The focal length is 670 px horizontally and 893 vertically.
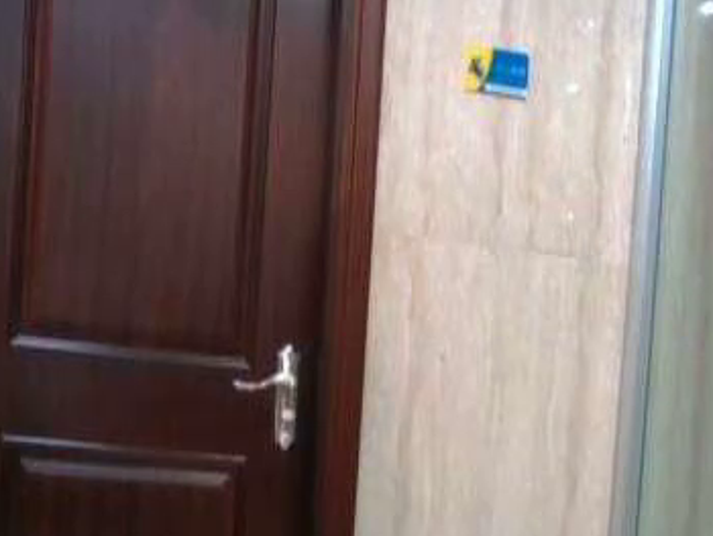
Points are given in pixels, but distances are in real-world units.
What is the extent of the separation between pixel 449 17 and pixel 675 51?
16.55 inches

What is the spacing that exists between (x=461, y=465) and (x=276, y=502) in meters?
0.349

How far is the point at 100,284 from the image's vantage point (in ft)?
3.876

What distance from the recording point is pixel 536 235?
127.8 cm

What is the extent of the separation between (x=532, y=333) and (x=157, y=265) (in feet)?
2.299

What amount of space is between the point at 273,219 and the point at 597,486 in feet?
2.361

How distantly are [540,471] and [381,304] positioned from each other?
0.383 m

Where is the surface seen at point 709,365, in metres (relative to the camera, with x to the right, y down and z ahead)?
(0.573, 0.124, 1.136)

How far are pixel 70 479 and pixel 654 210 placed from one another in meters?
1.137

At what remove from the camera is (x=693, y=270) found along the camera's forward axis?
3.969ft

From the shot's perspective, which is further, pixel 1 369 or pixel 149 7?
pixel 149 7

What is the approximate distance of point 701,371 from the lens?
1154 millimetres

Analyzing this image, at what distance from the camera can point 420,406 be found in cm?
120.6

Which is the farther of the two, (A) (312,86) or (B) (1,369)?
(A) (312,86)

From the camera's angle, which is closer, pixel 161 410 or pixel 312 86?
pixel 161 410

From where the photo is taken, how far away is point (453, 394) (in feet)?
4.005

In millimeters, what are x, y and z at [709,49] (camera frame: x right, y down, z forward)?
(623, -285, 1283)

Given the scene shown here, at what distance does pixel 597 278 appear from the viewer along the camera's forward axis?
1.301 m

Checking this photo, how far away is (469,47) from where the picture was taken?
1.274m

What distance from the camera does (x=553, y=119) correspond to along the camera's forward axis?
130.1cm

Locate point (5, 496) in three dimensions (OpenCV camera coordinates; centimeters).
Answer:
(-63.4, 30.7, 111.5)
